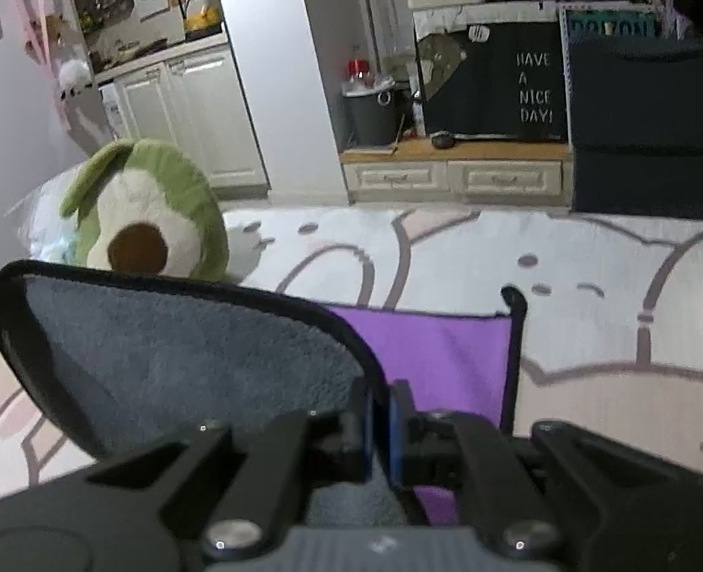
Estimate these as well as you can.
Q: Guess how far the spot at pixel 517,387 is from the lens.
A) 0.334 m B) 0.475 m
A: A
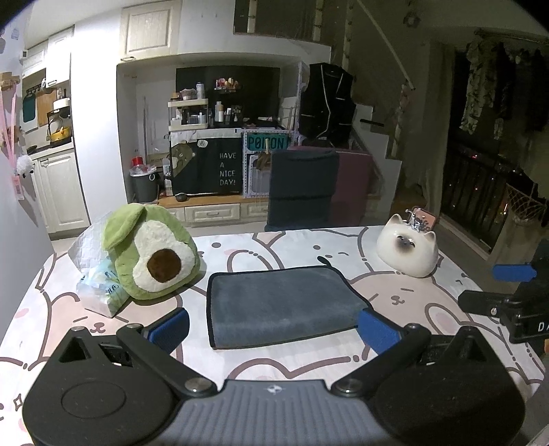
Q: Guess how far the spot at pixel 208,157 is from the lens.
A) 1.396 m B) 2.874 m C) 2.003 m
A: C
